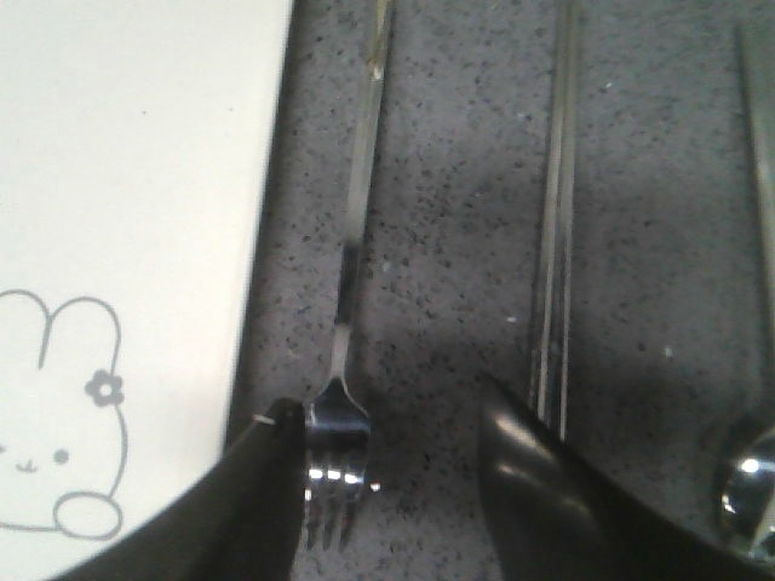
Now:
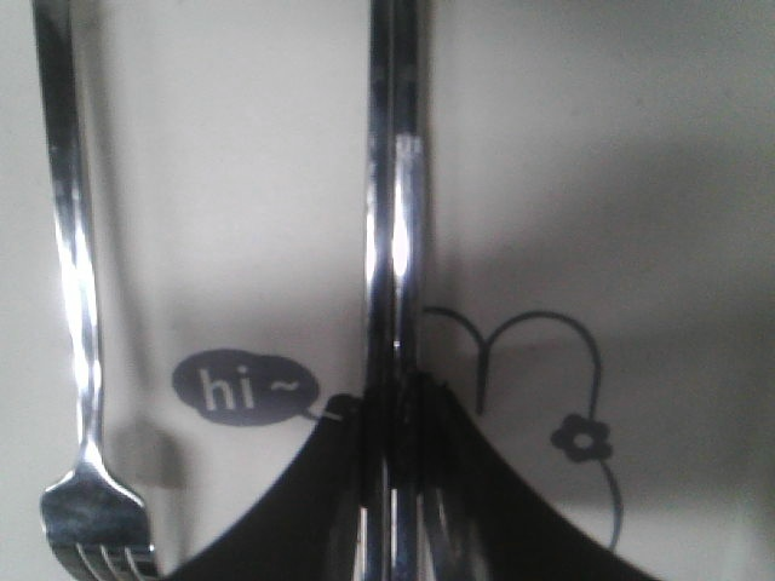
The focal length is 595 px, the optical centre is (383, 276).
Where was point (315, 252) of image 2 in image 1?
out of view
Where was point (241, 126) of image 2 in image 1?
out of view
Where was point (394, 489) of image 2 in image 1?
out of view
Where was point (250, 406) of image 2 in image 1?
out of view
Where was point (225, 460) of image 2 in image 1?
out of view
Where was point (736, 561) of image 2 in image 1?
hidden
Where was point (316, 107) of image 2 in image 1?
out of view
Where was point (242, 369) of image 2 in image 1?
out of view
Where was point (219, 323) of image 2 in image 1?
out of view
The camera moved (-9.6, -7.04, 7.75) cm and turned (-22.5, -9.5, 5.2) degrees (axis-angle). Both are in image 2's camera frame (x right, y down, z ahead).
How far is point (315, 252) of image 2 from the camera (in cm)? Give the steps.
In image 1: out of view, so can't triangulate
Depth by eye: about 11.8 cm
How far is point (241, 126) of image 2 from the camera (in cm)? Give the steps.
In image 1: out of view, so can't triangulate
Depth by eye: about 11.3 cm
